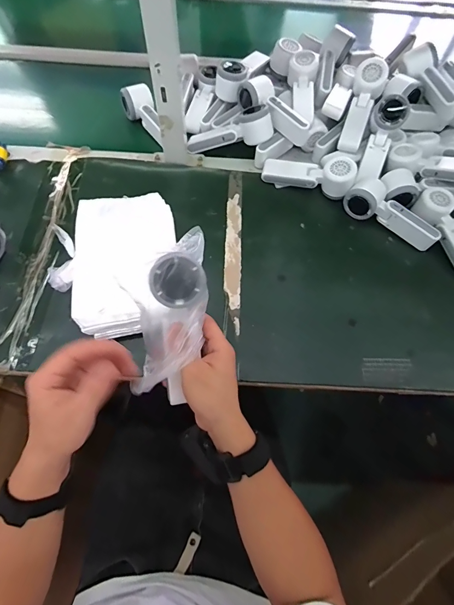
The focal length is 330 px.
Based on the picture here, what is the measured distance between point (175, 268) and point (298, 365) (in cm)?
25.7

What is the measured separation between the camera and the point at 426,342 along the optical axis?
516 mm

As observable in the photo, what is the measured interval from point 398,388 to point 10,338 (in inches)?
22.48

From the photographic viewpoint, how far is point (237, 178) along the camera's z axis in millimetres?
632

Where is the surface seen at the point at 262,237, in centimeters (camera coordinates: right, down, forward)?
(6.2, -11.3, 58.2)

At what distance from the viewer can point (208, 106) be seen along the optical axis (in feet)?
2.268

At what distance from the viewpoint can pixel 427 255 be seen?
0.582 m

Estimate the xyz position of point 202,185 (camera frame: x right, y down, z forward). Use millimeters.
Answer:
(-45, -218, 621)

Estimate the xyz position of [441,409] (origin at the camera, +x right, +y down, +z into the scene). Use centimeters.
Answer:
(76.2, 38.0, 118.0)

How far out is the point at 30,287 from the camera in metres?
0.520

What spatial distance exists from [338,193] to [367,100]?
195 millimetres

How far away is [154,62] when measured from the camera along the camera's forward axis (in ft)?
1.554

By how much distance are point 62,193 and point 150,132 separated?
0.743 feet

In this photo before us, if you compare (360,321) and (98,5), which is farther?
(98,5)

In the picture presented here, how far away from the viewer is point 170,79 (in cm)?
50.5

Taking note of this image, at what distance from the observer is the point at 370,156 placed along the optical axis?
0.612 m

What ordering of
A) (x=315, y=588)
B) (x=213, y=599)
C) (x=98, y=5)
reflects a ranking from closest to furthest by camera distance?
(x=315, y=588), (x=213, y=599), (x=98, y=5)

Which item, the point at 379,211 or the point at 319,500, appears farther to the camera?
the point at 319,500

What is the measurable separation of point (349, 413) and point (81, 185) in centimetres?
117.2

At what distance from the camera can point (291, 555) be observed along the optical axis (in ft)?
1.173

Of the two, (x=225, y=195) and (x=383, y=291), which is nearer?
(x=383, y=291)

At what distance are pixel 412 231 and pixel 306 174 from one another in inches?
8.27

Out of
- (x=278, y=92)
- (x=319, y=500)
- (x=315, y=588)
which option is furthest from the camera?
(x=319, y=500)
